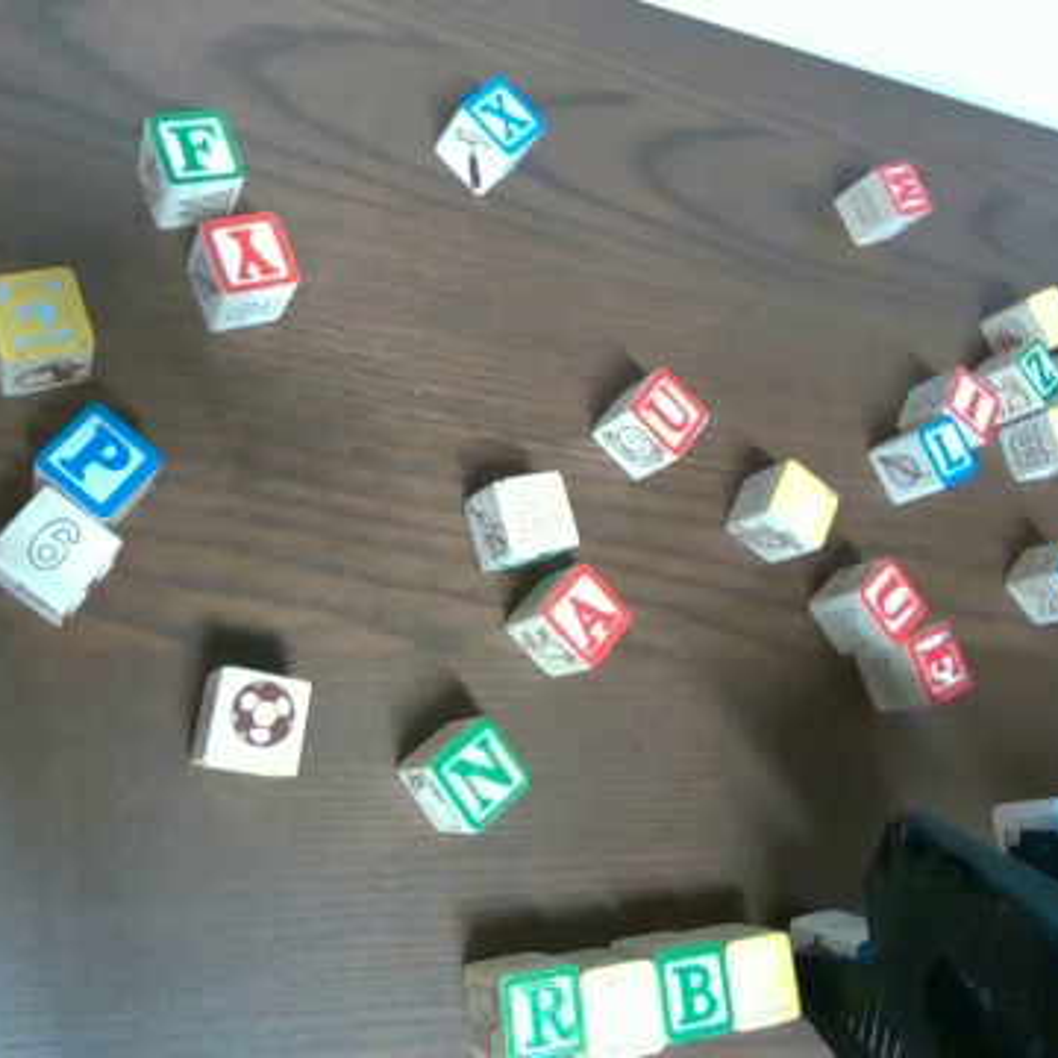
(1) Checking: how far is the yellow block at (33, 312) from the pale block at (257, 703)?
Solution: about 147 mm
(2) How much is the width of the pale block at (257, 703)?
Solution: about 33 mm
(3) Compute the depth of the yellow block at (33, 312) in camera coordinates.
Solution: about 311 mm
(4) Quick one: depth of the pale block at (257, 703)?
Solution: about 305 mm
